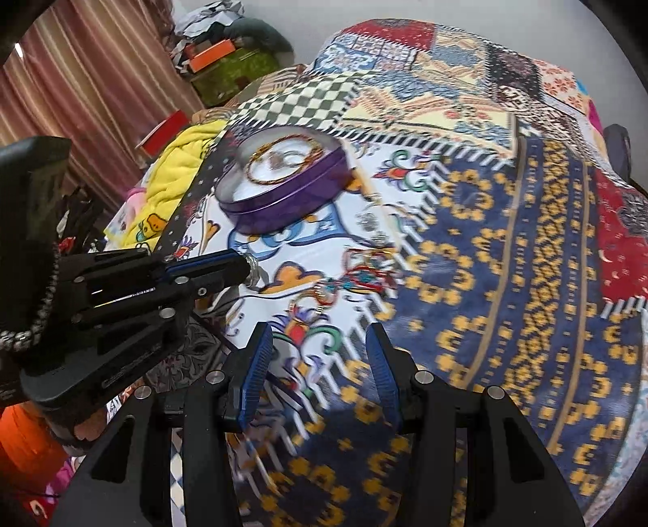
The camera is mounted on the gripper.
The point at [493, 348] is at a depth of 103 millimeters.
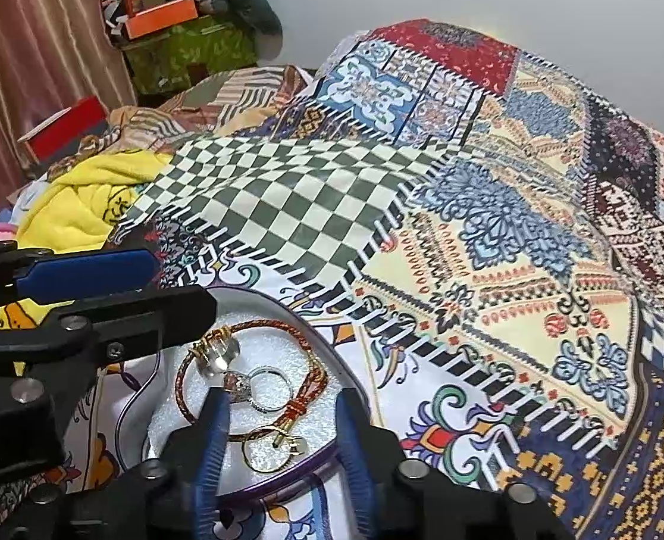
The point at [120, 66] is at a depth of 1287 millimeters.
